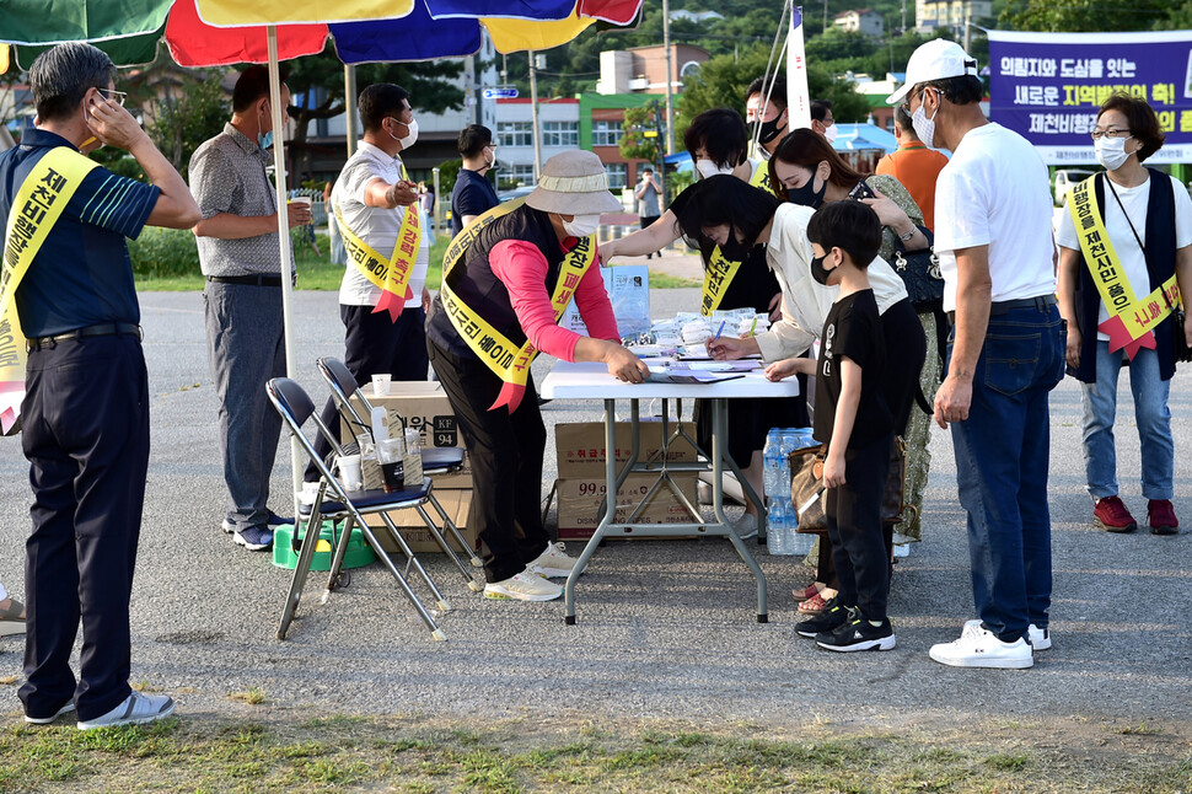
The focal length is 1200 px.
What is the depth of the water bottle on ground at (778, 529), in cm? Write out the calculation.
Opposite edges: (780, 496), (780, 555)
Real span ≈ 26.5 cm
Span in the image = 555 - 496 = 59 px
Depth = focal length * real span / span in the image = 1200 * 26.5 / 59 = 539.0 cm
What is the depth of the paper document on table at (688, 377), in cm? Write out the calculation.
Opposite edges: (647, 376), (744, 376)
Real span ≈ 35.7 cm
Span in the image = 744 - 647 = 97 px
Depth = focal length * real span / span in the image = 1200 * 35.7 / 97 = 441.6 cm
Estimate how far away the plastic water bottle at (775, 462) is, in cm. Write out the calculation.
Opposite edges: (775, 428), (775, 495)
Real span ≈ 30.0 cm
Span in the image = 495 - 428 = 67 px
Depth = focal length * real span / span in the image = 1200 * 30.0 / 67 = 537.3 cm
